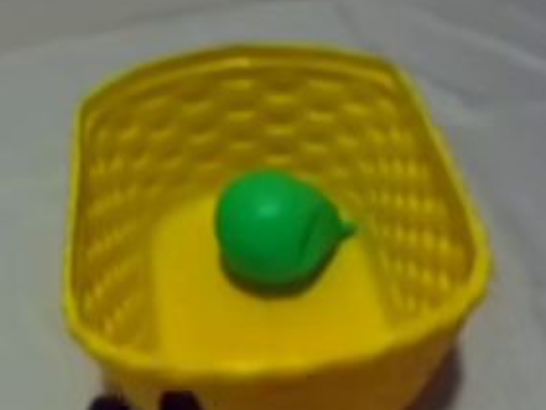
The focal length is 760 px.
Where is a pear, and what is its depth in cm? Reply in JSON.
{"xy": [276, 228], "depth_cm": 40.3}
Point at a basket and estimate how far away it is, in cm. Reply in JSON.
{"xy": [140, 170], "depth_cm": 44.0}
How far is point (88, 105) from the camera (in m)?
0.396
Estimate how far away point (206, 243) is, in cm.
45.6
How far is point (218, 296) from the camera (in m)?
0.429
